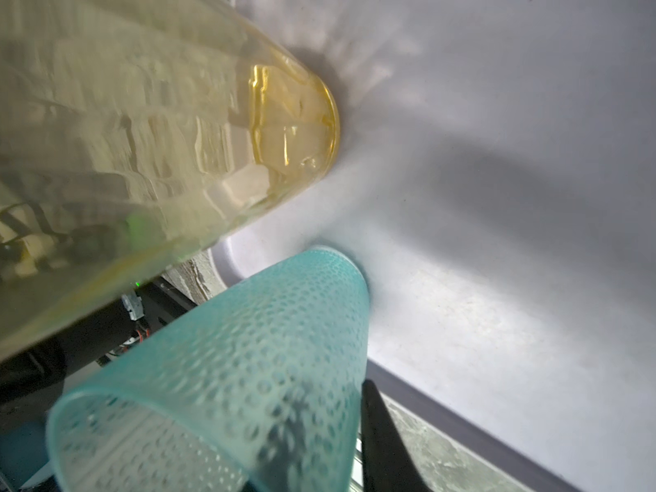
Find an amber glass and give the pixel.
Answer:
(126, 128)

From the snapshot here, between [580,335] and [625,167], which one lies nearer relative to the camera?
[625,167]

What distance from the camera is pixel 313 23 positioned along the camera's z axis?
4.91 inches

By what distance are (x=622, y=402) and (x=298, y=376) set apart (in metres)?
0.15

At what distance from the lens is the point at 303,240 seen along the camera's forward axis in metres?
0.17

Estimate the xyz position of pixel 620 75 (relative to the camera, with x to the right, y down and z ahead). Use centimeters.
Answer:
(10.0, -5.4, 8.9)

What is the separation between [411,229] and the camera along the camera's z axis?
0.443 ft

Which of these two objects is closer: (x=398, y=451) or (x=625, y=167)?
(x=398, y=451)

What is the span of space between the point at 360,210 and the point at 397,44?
0.07m

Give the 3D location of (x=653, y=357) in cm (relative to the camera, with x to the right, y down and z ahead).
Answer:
(13.4, 4.3, 10.9)

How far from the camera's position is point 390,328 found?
0.16 m

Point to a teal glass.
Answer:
[228,353]

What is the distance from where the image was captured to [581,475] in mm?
136

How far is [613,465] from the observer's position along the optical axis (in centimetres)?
12.8

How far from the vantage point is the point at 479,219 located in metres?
0.12

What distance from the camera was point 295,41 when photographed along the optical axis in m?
0.13

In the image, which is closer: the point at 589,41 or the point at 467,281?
the point at 589,41

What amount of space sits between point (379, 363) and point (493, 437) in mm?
70

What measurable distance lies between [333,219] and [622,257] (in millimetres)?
123
